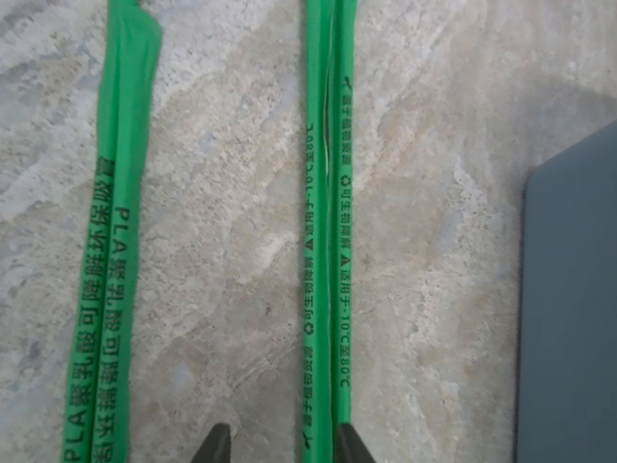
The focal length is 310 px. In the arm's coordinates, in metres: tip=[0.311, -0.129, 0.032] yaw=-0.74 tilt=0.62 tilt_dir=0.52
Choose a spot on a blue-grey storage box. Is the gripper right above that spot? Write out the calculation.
Blue-grey storage box: at (572, 430)
Where the gripper would land: (275, 413)
Error right in the picture ≈ 0.106 m
Error up in the picture ≈ -0.008 m
Picture right, in the arm's axes = (cos(yaw), sin(yaw)) = (cos(-0.74), sin(-0.74)) = (0.738, -0.674)
Picture up, in the arm's axes = (-sin(yaw), cos(yaw)) = (0.674, 0.738)
Move = error right · picture right + error up · picture up = 0.106 · (0.738, -0.674) + (-0.008) · (0.674, 0.738) = (0.073, -0.077) m
Goal = tip + move = (0.311, -0.129) + (0.073, -0.077) = (0.384, -0.206) m
Distance to move = √(0.073² + (-0.077)²) = 0.106 m
Lined up (within 0.02 m)? 0.106 ≥ 0.02, so no
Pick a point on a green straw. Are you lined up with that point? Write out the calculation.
Green straw: at (316, 449)
Where the gripper would land: (275, 413)
Error right in the picture ≈ 0.014 m
Error up in the picture ≈ -0.012 m
Picture right, in the arm's axes = (cos(yaw), sin(yaw)) = (cos(-0.74), sin(-0.74)) = (0.738, -0.674)
Picture up, in the arm's axes = (-sin(yaw), cos(yaw)) = (0.674, 0.738)
Move = error right · picture right + error up · picture up = 0.014 · (0.738, -0.674) + (-0.012) · (0.674, 0.738) = (0.002, -0.018) m
Goal = tip + move = (0.311, -0.129) + (0.002, -0.018) = (0.313, -0.147) m
Distance to move = √(0.002² + (-0.018)²) = 0.018 m
Lined up (within 0.02 m)? 0.018 < 0.02, so yes
